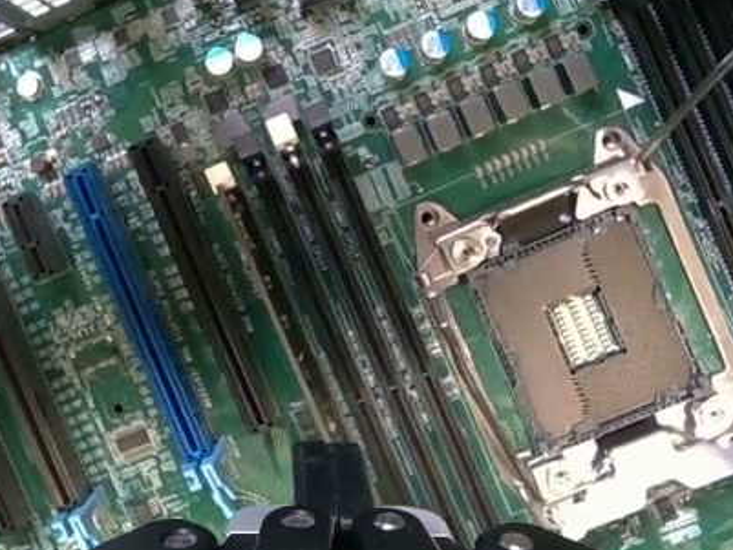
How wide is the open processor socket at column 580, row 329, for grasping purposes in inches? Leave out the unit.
3.0
